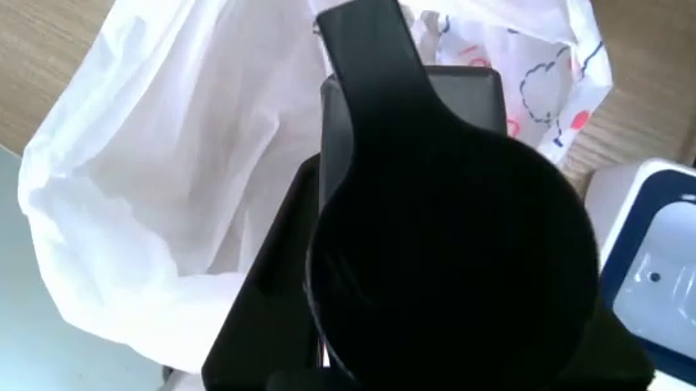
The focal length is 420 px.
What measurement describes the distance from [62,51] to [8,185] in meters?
1.20

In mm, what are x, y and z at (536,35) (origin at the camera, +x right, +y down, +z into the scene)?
(93, -79, 203)

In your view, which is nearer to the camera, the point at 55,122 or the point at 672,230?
the point at 672,230

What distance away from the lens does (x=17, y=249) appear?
1.23m

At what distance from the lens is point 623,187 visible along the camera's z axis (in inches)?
7.76

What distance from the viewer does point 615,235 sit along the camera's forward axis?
0.19 metres

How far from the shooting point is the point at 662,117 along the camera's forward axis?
0.25 m

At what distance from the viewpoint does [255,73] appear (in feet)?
0.96

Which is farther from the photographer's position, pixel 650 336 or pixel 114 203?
pixel 114 203

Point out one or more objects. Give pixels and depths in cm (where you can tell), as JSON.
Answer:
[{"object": "dark package", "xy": [447, 241]}, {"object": "bag", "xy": [168, 178], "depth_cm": 28.9}]

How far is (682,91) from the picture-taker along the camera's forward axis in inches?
9.60

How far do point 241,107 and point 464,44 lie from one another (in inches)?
6.18

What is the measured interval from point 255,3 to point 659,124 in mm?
266

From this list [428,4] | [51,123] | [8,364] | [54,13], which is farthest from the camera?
[8,364]

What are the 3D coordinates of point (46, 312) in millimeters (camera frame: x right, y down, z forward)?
(-847, 328, 1191)

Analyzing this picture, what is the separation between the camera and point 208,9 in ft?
0.82

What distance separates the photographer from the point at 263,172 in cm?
29.0

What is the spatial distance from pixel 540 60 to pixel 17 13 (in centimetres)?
42.2
